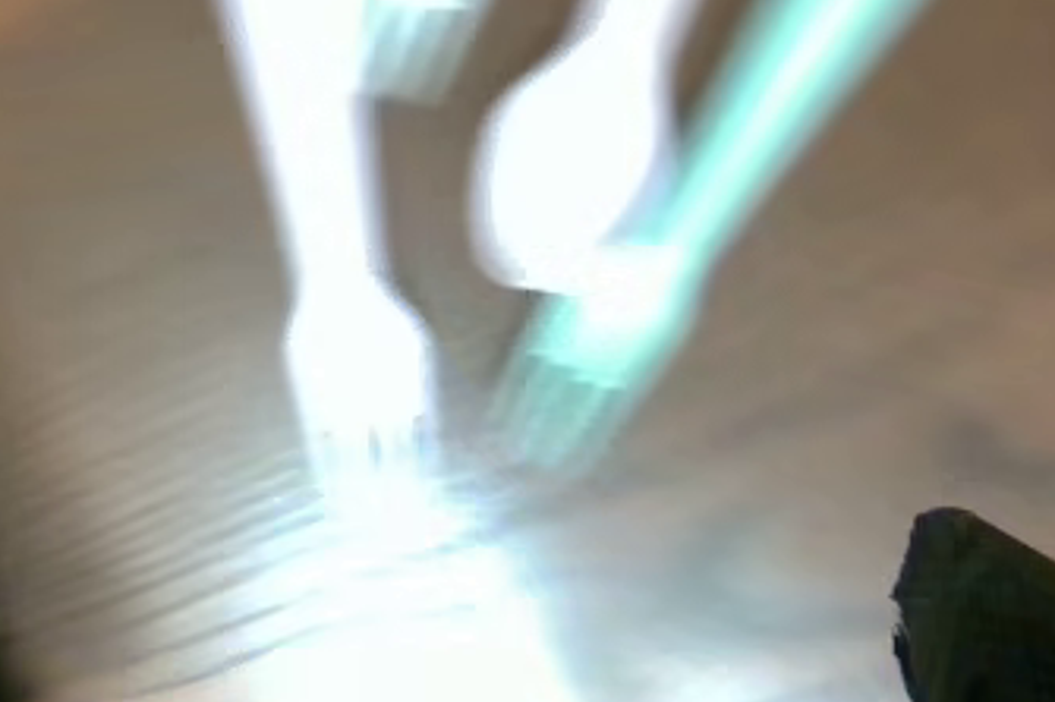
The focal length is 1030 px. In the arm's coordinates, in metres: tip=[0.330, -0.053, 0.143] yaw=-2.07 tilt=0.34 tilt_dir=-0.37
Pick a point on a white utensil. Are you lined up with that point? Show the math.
White utensil: at (357, 347)
Spot straight below the gripper: (446, 290)
Gap right in the image ≈ -0.021 m
Gap up in the image ≈ -0.015 m
Image right, in the arm's axes = (cos(yaw), sin(yaw)) = (cos(-2.07), sin(-2.07)) = (-0.479, -0.878)
Image up, in the arm's axes = (-sin(yaw), cos(yaw)) = (0.878, -0.479)
Move = gap right · image right + gap up · image up = -0.021 · (-0.479, -0.878) + (-0.015) · (0.878, -0.479) = (-0.003, 0.026) m
New position = tip + move = (0.330, -0.053) + (-0.003, 0.026) = (0.327, -0.027) m
Length of the move = √((-0.003)² + 0.026²) = 0.026 m
Lined up (within 0.02 m)? 0.026 ≥ 0.02, so no
